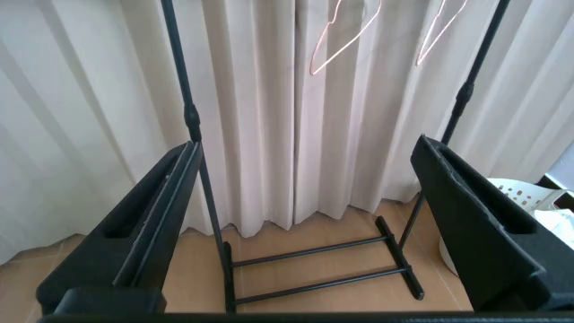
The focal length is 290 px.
From the camera, how far is point (95, 107)?
Somewhere near 90.4 cm.
How much distance separates the camera from point (545, 44)?
Roughly 104.0 cm from the viewpoint.
Please report the distance between the lens and point (344, 182).
The camera is 129.3 cm from point (344, 182).
